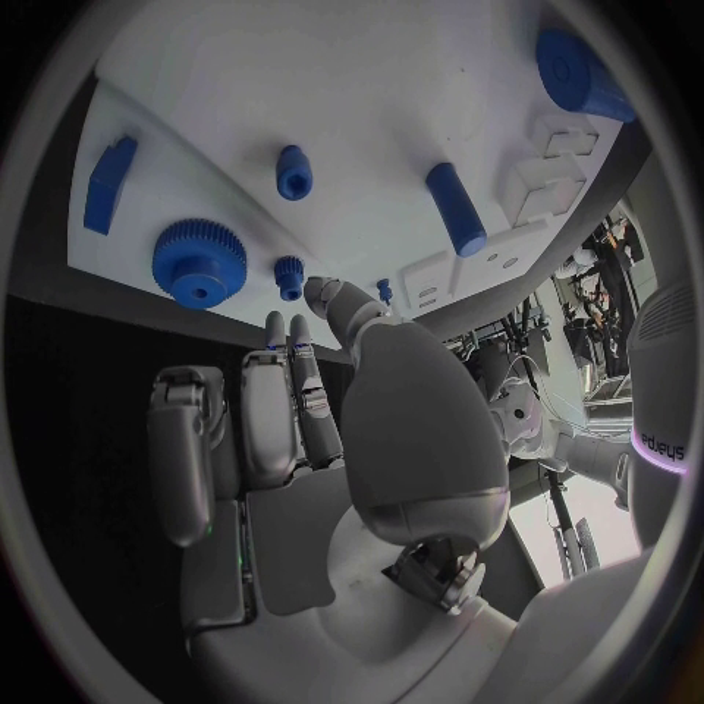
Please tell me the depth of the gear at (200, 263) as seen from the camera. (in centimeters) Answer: 8.5
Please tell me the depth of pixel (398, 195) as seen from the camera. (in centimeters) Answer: 8.9
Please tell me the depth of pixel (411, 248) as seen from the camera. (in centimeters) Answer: 15.5
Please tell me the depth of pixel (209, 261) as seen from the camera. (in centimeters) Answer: 8.9
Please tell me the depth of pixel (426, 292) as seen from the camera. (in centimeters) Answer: 22.8
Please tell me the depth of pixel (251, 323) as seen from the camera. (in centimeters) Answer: 19.5
